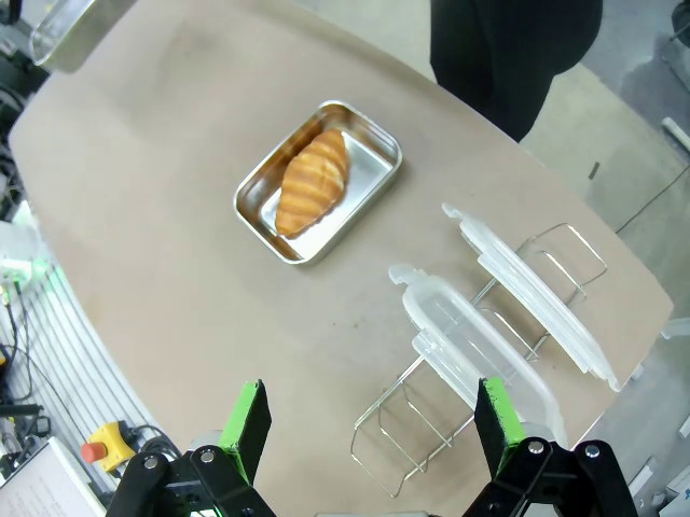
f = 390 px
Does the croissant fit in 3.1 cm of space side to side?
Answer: no
